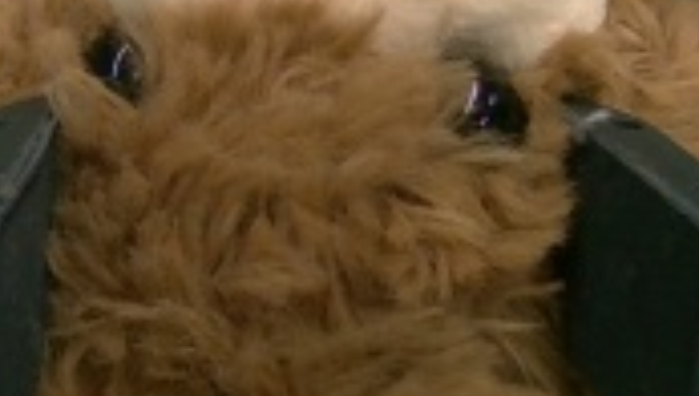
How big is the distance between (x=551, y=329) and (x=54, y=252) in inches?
1.96

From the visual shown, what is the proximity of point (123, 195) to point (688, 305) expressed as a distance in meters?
0.050

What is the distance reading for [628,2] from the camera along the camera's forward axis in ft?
0.343

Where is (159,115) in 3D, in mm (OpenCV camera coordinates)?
(-19, -8, 85)

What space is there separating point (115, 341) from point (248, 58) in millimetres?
30

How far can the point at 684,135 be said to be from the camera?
0.099 metres

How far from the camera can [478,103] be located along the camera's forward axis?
0.300 feet

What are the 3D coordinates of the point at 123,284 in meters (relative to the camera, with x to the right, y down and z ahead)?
(-0.022, 0.008, 0.083)

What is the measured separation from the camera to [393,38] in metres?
0.088

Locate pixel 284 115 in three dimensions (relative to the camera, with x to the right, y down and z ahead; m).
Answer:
(-0.006, -0.008, 0.085)

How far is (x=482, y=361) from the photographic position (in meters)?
0.089

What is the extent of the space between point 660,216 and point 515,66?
0.023m

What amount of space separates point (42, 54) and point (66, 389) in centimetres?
3.6

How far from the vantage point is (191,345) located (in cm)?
8.3

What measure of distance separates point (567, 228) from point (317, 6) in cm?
3.3

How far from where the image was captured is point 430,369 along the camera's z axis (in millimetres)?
87

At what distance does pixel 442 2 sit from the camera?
0.089 meters

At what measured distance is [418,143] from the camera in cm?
8.6
